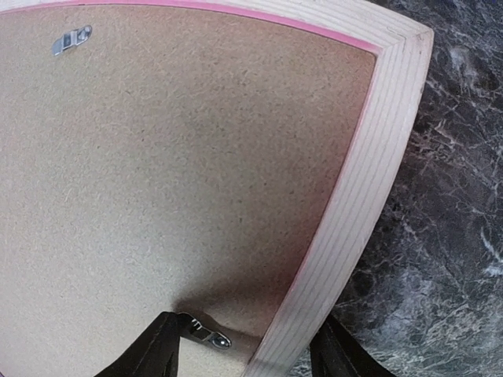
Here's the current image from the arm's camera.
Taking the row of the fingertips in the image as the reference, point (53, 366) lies below it.
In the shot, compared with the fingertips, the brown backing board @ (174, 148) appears higher.
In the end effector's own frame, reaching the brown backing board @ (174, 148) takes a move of 0.025 meters to the left, 0.061 meters up and 0.025 meters forward.
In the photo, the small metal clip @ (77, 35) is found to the left of the gripper.
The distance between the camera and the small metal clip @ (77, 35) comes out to 0.092 meters.
